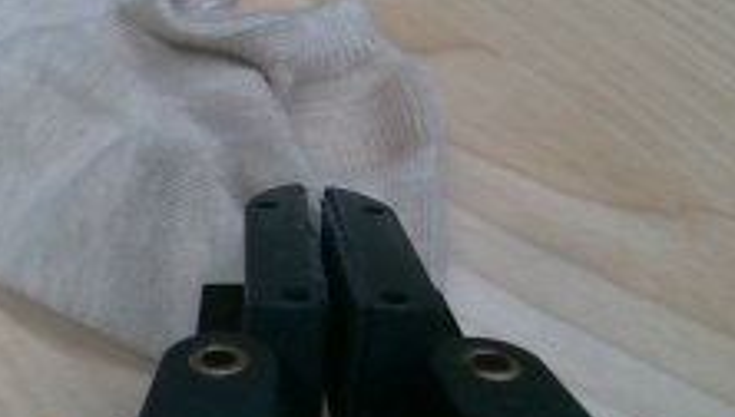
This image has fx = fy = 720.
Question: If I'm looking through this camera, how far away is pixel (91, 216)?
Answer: 0.093 m.

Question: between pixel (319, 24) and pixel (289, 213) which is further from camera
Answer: Pixel (319, 24).

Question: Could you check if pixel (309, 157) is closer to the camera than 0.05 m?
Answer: No.

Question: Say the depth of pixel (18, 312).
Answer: 0.101 m.

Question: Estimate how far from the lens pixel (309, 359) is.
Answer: 0.076 m.

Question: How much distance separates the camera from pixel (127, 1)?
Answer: 0.118 m.

